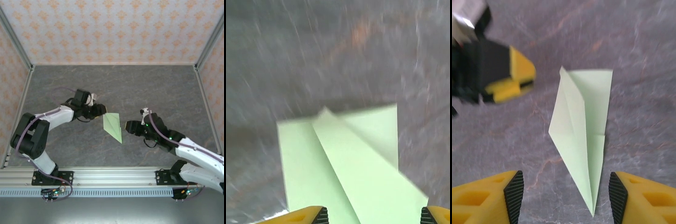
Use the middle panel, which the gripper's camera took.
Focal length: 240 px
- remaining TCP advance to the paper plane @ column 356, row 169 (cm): 7
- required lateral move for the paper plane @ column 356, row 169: left
